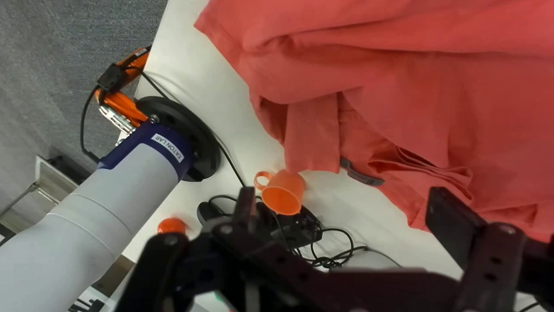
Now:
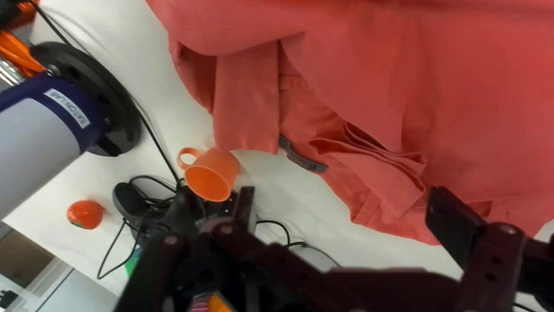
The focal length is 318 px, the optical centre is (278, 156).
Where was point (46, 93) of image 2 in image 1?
[152, 138]
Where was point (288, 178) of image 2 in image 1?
[348, 192]
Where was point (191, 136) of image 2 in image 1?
[264, 161]
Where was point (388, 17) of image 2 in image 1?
[428, 64]
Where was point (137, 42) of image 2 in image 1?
[220, 93]
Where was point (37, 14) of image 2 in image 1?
[141, 76]
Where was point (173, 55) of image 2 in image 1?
[254, 104]
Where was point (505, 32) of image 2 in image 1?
[529, 68]
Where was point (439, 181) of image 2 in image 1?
[486, 190]
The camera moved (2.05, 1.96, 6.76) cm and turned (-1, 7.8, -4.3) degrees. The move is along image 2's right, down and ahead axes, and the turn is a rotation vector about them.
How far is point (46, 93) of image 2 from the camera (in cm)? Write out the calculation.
Same point in image 1: (152, 138)
Lens distortion: small
Corrected for the turn = (152, 138) rotated by (1, -7.8, 4.3) degrees = (101, 119)
Parallax in x = 101 - 46 = 55 px
Pixels from centre = 101 - 278 = -177 px
Depth = (focal length * move right - pixels from centre * move ahead) / parallax = (318 * 2.05 - (-177) * 6.76) / 55 = (651.9 - (-1196.52)) / 55 = 1848.42 / 55 = 33.6 cm
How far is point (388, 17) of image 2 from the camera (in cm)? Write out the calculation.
Same point in image 1: (428, 64)
Lens distortion: small
Corrected for the turn = (428, 64) rotated by (1, -7.8, 4.3) degrees = (385, 72)
Parallax in y = 72 - 17 = 55 px
Pixels from centre = 72 - 156 = -84 px
Depth = (focal length * move down - pixels from centre * move ahead) / parallax = (318 * 1.96 - (-84) * 6.76) / 55 = (623.28 - (-567.84)) / 55 = 1191.12 / 55 = 21.7 cm
